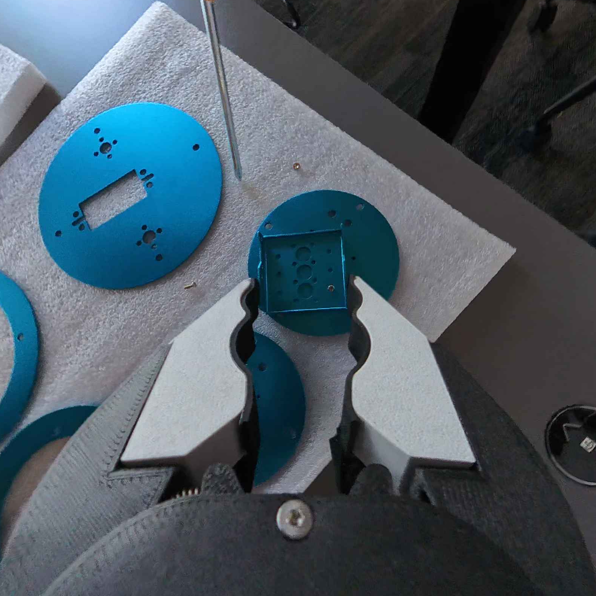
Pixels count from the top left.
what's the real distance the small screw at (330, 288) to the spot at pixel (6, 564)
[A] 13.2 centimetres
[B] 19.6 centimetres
A
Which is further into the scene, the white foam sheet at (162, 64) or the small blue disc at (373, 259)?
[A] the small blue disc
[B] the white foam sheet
B
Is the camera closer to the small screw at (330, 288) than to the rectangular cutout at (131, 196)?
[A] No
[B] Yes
B
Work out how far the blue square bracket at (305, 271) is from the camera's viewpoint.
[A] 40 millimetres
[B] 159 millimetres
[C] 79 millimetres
B
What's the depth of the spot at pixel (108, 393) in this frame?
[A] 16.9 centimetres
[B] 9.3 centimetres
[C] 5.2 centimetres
A
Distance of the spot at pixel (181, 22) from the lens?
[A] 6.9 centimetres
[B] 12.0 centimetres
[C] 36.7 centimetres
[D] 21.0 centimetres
D
